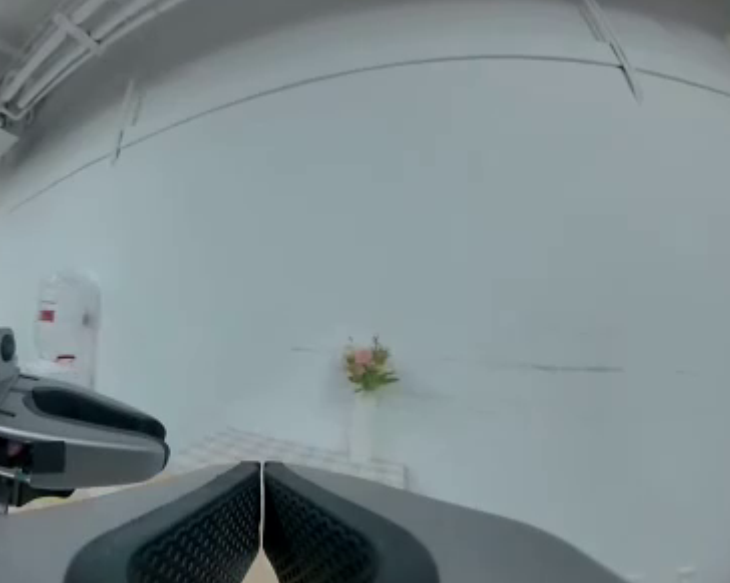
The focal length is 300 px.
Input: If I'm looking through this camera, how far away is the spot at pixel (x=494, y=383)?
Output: 82.6 cm
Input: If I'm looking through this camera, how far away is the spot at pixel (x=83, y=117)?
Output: 147.0 cm
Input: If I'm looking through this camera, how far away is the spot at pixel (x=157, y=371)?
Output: 98.7 cm
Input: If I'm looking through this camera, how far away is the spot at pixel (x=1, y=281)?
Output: 140.8 cm
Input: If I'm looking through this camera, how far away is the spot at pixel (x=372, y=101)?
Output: 103.8 cm
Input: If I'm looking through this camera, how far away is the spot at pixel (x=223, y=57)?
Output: 124.3 cm
